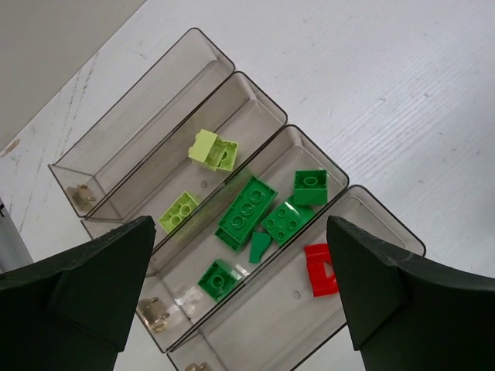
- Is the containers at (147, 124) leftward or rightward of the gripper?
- left
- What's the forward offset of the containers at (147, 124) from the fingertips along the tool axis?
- 22.6 centimetres
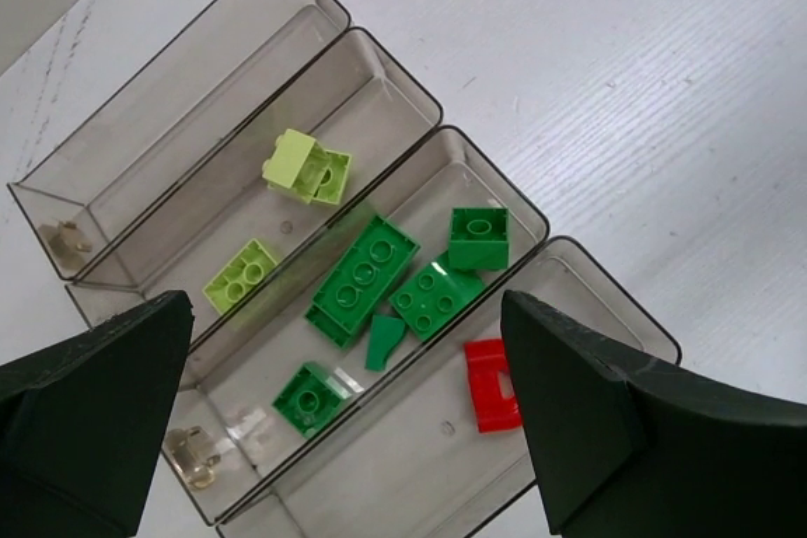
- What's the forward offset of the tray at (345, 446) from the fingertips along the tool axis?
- 2.9 centimetres
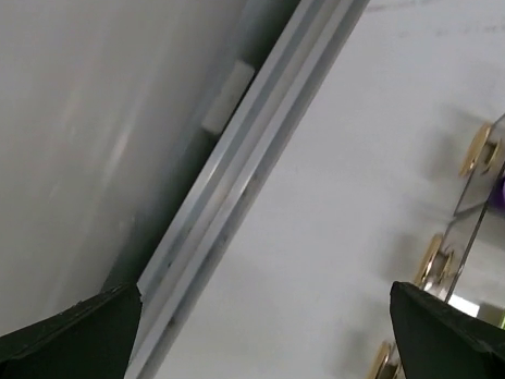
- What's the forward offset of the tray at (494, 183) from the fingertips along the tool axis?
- 10.8 centimetres
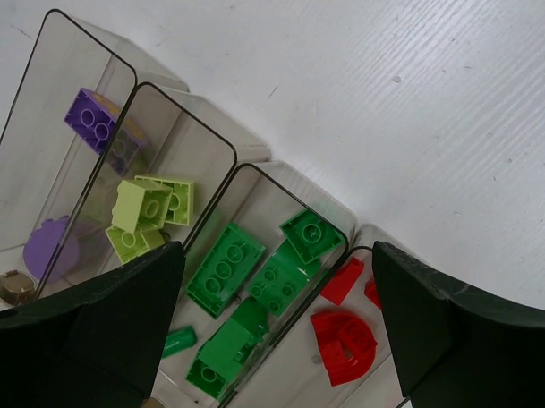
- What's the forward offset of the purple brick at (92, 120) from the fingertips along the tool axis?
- 13.9 centimetres
